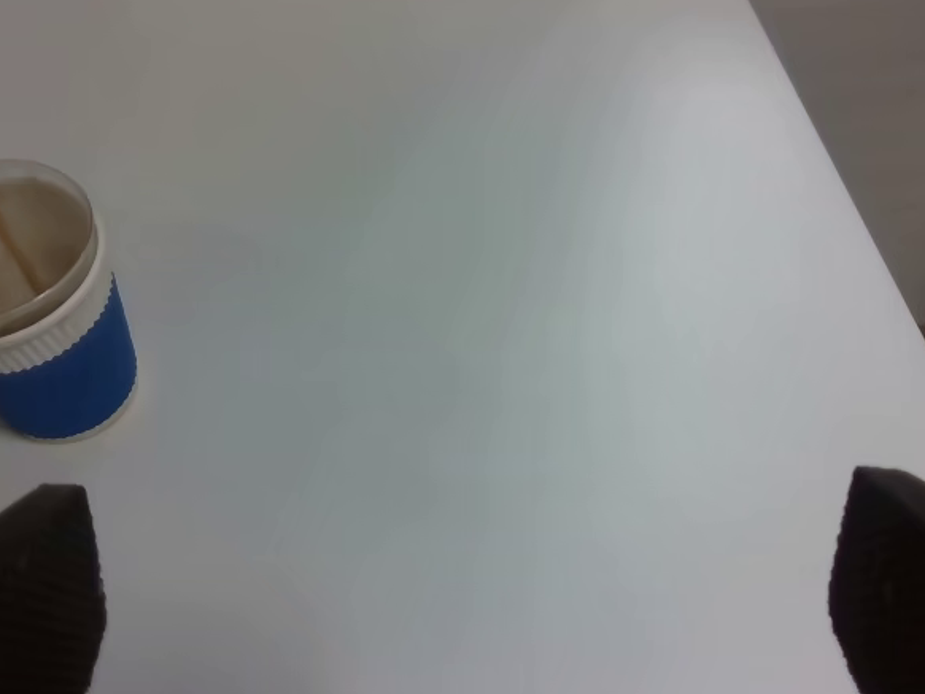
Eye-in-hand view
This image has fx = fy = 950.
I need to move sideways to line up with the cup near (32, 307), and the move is 0.140 meters left.
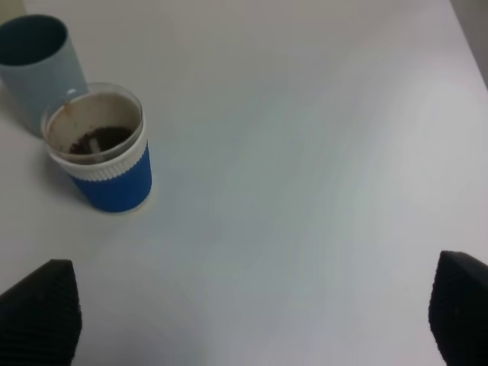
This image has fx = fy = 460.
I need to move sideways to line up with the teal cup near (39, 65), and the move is 0.171 meters left.
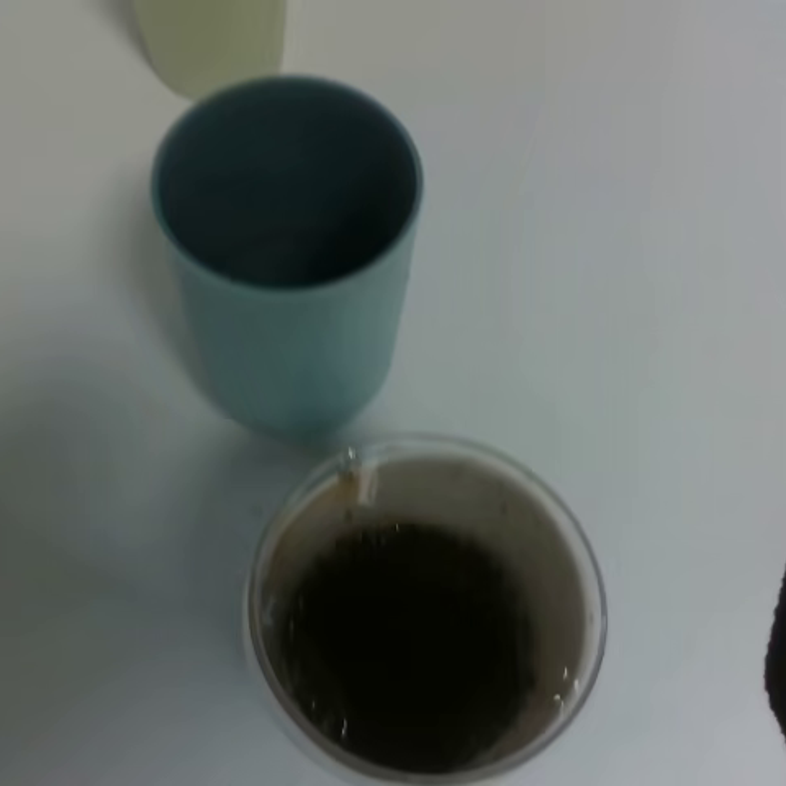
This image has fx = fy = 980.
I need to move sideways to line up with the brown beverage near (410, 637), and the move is 0.015 meters right.
